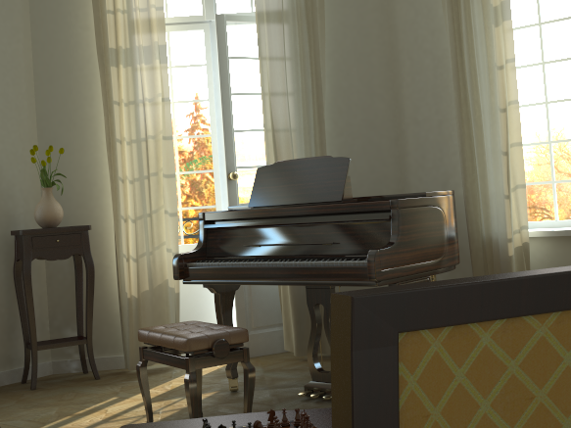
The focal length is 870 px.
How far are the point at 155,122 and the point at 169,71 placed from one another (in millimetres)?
659

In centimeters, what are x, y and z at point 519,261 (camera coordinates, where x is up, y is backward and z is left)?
(-32, -605, -160)

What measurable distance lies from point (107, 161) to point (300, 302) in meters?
1.83

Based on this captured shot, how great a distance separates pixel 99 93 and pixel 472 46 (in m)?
2.83

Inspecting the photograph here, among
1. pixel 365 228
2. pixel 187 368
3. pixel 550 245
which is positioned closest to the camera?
pixel 187 368

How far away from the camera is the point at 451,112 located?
6535mm

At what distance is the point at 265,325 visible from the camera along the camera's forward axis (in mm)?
6873

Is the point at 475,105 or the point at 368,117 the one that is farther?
the point at 368,117

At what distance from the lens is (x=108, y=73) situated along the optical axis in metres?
6.52

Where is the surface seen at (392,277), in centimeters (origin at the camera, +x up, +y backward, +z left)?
(-32, -449, -54)

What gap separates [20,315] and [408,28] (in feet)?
12.0

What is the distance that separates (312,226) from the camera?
497cm

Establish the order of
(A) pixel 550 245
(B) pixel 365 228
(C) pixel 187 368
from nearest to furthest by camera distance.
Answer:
(C) pixel 187 368 < (B) pixel 365 228 < (A) pixel 550 245

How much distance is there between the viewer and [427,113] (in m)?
6.66

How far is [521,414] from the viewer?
0.93m

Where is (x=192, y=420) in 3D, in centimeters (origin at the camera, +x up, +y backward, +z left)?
(-67, -285, 30)

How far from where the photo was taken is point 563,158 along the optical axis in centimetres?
633

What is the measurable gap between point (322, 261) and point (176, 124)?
2.74 m

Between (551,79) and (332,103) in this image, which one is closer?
(551,79)

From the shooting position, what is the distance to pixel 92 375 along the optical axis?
21.2 feet

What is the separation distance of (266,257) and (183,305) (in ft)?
6.69

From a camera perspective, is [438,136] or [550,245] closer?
[550,245]

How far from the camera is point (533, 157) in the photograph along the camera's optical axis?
6481 millimetres
